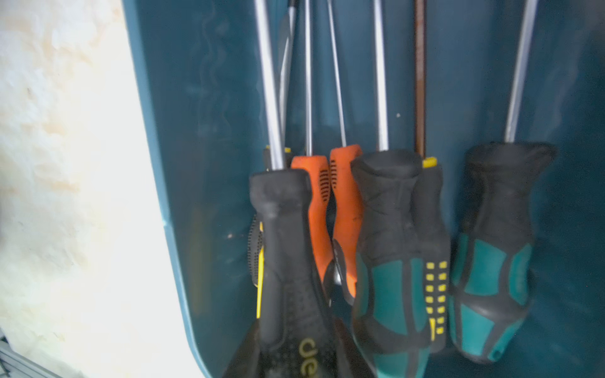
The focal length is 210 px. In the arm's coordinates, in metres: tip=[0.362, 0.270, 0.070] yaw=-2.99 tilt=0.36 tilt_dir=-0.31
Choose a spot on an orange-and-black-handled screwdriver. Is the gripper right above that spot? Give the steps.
Orange-and-black-handled screwdriver: pixel (349, 205)
Spot straight below the gripper: (324, 258)
Error right in the picture ≈ 0.015 m
Error up in the picture ≈ 0.044 m
Picture right, in the arm's axes = (cos(yaw), sin(yaw)) = (cos(-2.99), sin(-2.99)) = (-0.989, -0.151)
Picture up, in the arm's axes = (-sin(yaw), cos(yaw)) = (0.151, -0.989)
Move = error right × picture right + error up × picture up = 0.015 × (-0.989, -0.151) + 0.044 × (0.151, -0.989) = (-0.008, -0.046) m
Target = tip + move = (0.362, 0.270) + (-0.008, -0.046) = (0.354, 0.224) m
Distance to move = √((-0.008)² + (-0.046)²) = 0.047 m
Lined up (within 0.02 m)? 0.047 ≥ 0.02, so no
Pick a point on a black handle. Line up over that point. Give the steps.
Black handle: pixel (433, 238)
Spot straight below the gripper: (324, 258)
Error right in the picture ≈ 0.053 m
Error up in the picture ≈ 0.034 m
Picture right, in the arm's axes = (cos(yaw), sin(yaw)) = (cos(-2.99), sin(-2.99)) = (-0.989, -0.151)
Picture up, in the arm's axes = (-sin(yaw), cos(yaw)) = (0.151, -0.989)
Move = error right × picture right + error up × picture up = 0.053 × (-0.989, -0.151) + 0.034 × (0.151, -0.989) = (-0.047, -0.042) m
Target = tip + move = (0.362, 0.270) + (-0.047, -0.042) = (0.315, 0.228) m
Distance to move = √((-0.047)² + (-0.042)²) = 0.063 m
Lined up before moving (within 0.02 m)? 0.063 ≥ 0.02, so no
